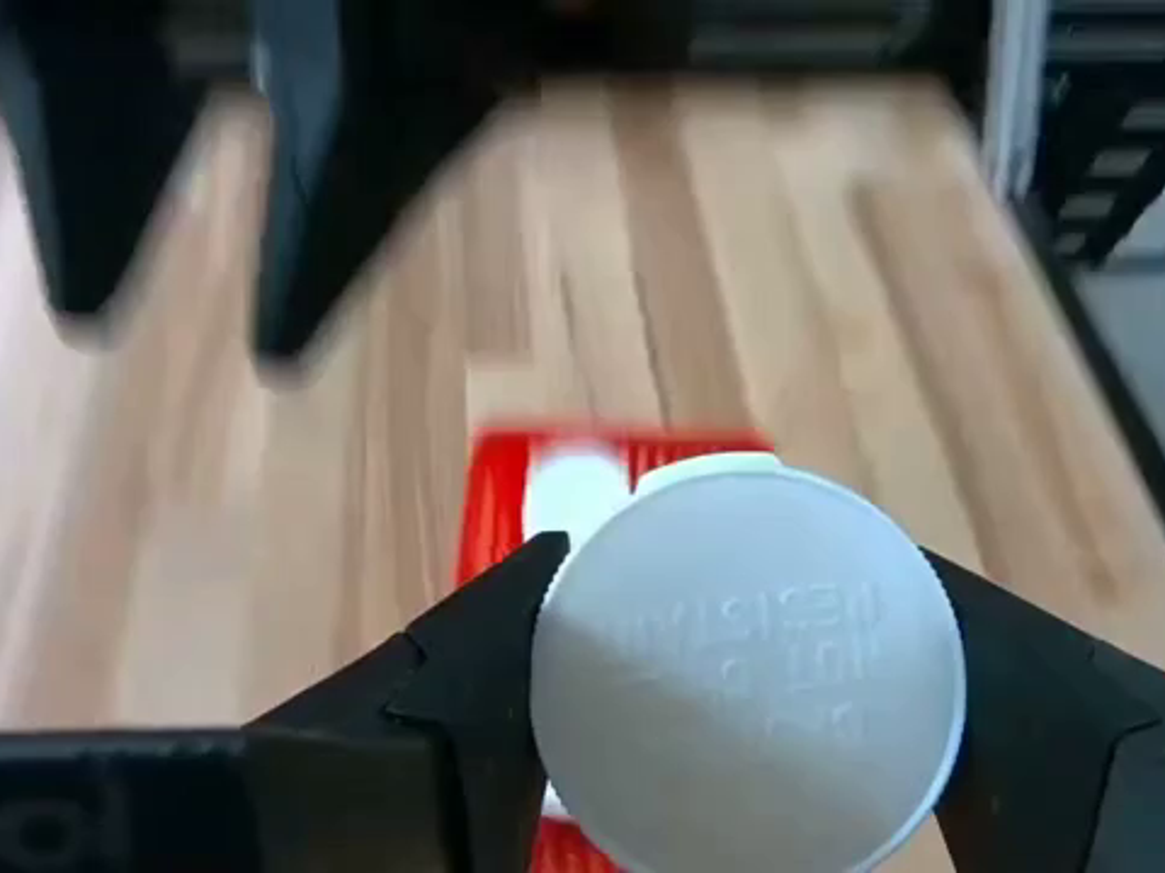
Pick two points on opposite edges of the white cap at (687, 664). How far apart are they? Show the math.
Physical span ≈ 4.4 cm
Endpoints: (532, 664), (962, 664)
Apparent span = 962 - 532 = 430 px
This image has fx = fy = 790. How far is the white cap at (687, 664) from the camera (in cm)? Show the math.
Depth = focal length * physical span / apparent span = 790 * 4.4 / 430 = 8.1 cm
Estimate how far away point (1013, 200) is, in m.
0.469
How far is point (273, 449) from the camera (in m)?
0.343
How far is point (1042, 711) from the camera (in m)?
0.069
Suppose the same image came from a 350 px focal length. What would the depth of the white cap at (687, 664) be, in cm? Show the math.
Depth = focal length * physical span / apparent span = 350 * 4.4 / 430 = 3.6 cm
